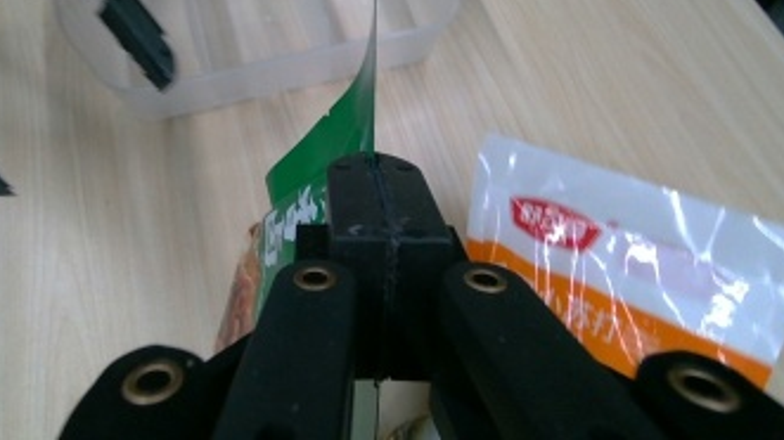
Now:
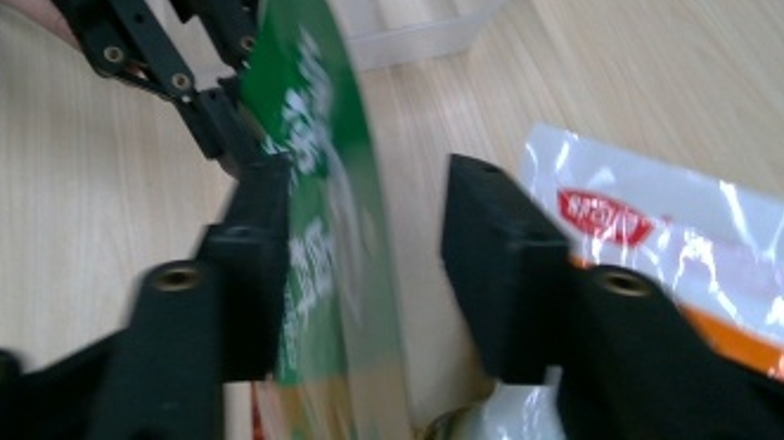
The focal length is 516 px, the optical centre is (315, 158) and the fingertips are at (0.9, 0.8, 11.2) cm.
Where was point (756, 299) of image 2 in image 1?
[696, 299]
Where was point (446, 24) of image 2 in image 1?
[402, 36]
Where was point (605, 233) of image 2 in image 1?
[553, 238]
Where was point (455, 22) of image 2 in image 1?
[411, 33]
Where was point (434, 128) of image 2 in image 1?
[392, 139]
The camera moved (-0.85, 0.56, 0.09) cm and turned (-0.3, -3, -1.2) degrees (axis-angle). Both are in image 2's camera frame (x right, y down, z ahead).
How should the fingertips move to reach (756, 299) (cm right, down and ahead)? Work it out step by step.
Match in image 1: (696, 299)
Lens distortion: small
Without the rotation = (696, 299) rotated by (0.3, 3, 1.2) degrees = (736, 310)
Shift in x = 736 - 756 = -20 px
Pixels from centre = 736 - 315 = 421 px
Depth = (focal length * move right - pixels from centre * move ahead) / shift = (516 * (-0.85) - 421 * 0.09) / (-20) = (-438.6 - 37.89) / (-20) = -476.49 / (-20) = 23.8 cm
Right of the camera ~ 20.6 cm
Down from the camera ~ 6.6 cm
Offset = (right, down, depth) - fingertips = (20.6, 6.6, 23.8) - (0.9, 0.8, 11.2) = (19.7, 5.8, 12.6) cm
Between the fingers? no
